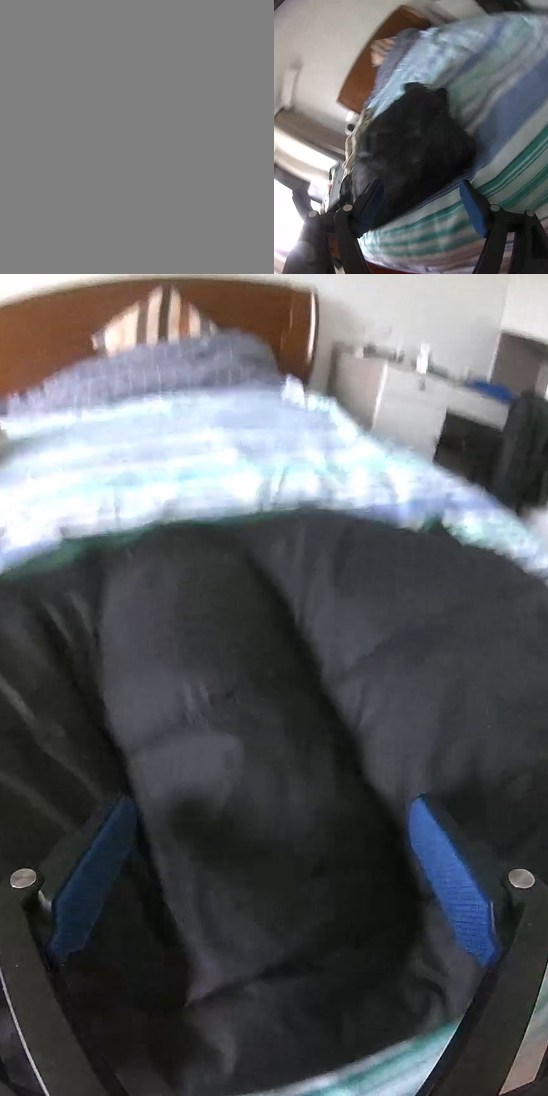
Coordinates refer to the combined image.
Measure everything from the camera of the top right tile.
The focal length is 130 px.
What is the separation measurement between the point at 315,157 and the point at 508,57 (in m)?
2.81

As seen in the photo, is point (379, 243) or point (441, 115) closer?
point (441, 115)

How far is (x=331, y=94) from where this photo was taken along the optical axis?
6.252 ft

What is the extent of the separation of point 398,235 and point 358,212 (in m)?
0.13

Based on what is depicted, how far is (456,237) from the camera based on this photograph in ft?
0.31

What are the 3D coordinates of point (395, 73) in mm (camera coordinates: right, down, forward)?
(-155, -613, 1166)

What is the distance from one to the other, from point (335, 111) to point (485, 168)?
254.4cm

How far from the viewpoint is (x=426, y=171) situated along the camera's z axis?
0.449 ft

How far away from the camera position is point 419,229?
0.13 m

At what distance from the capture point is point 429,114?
0.16 m

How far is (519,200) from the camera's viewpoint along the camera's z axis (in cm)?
6.5

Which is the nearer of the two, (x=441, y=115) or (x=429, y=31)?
(x=441, y=115)

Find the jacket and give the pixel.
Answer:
(417,143)

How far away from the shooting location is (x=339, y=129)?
7.851 ft

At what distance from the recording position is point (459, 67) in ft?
0.84

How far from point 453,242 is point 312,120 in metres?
2.94

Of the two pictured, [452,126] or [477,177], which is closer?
[477,177]

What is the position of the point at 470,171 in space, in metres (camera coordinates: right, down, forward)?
(0.060, 0.034, 0.122)
